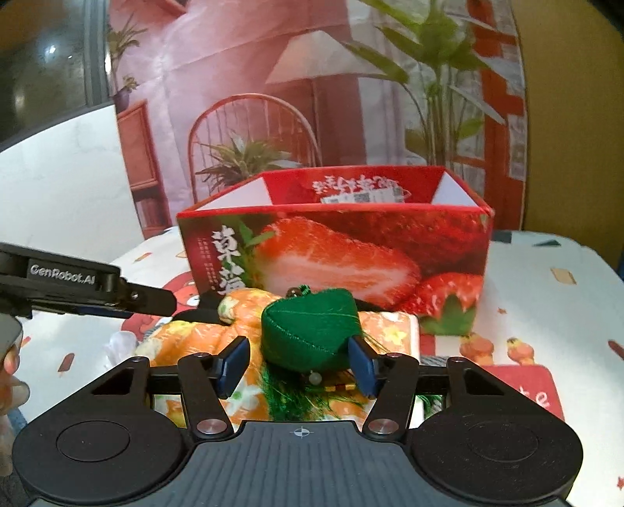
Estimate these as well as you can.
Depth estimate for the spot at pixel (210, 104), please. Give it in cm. The camera is 69.1 cm from the spot at pixel (210, 104).
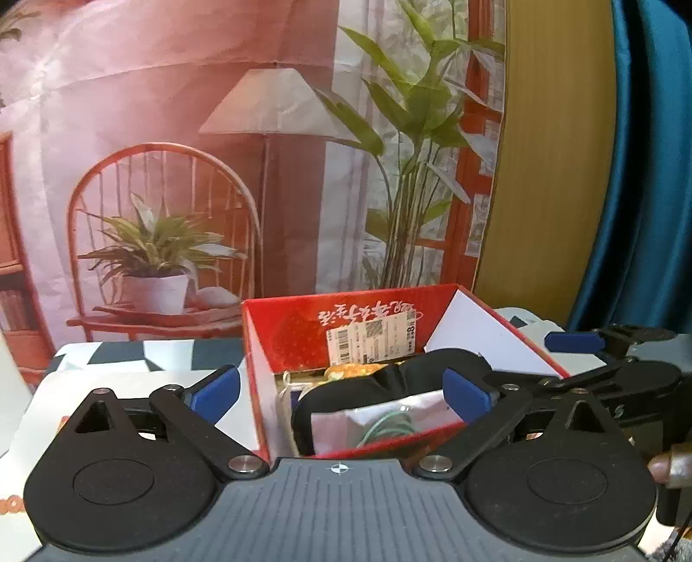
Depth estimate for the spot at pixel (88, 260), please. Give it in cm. The camera is 48.2 cm from the spot at pixel (88, 260).
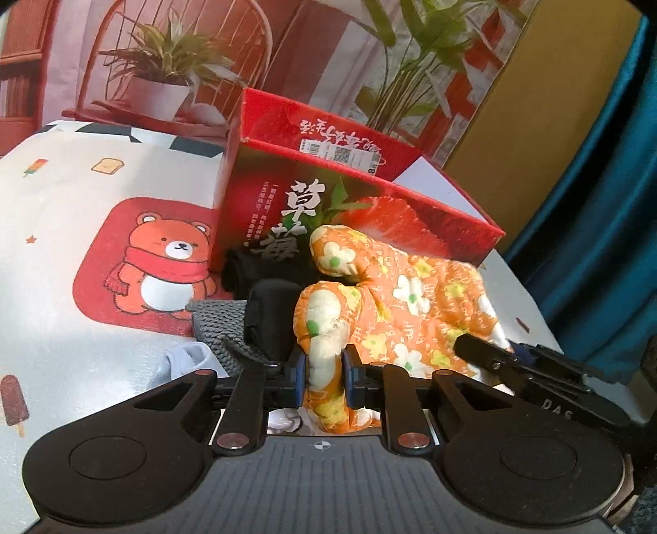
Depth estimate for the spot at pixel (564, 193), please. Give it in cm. The camera is 56.4 cm from the spot at pixel (564, 193).
